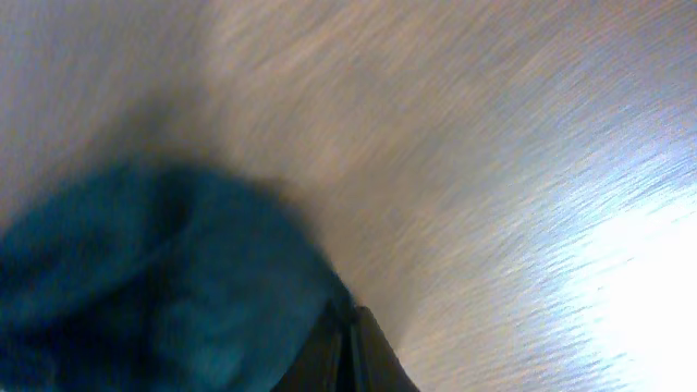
How far from the camera would you say point (x=270, y=204) is in meters? Tell me briefly.
=> Point (x=270, y=204) sits about 0.130 m away.
In the actual world, point (x=251, y=367) is how far from point (x=270, y=204) in meters? Tell me briefly.
=> It's about 0.066 m.
Distance from camera to point (x=21, y=187): does it exceed 0.09 m?
=> Yes.
Which is the closer of the two, point (x=342, y=337) or point (x=251, y=367)? Tell me briefly.
=> Point (x=342, y=337) is in front.
